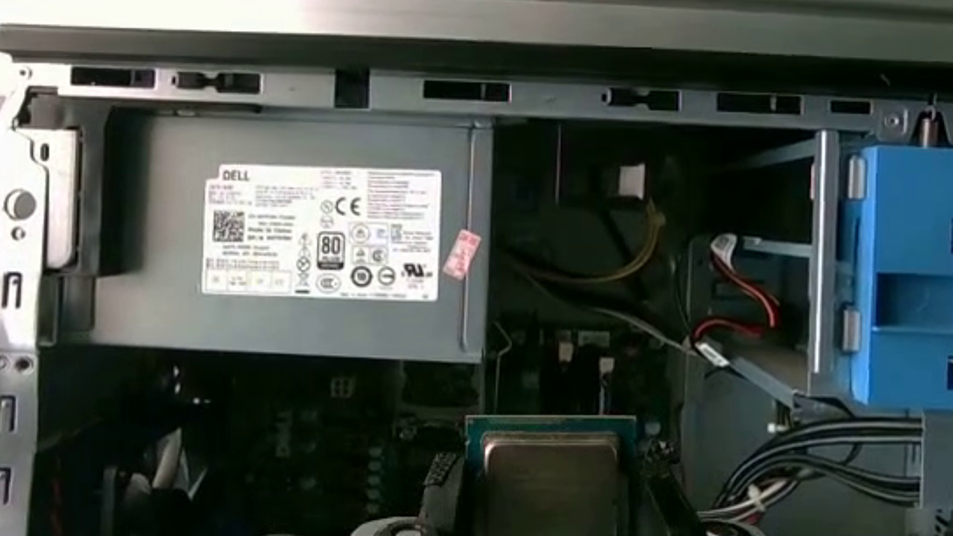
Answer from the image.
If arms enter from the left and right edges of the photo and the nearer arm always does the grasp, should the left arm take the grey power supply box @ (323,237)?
yes
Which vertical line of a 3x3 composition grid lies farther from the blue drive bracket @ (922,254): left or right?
left
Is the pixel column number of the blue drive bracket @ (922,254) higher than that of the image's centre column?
yes
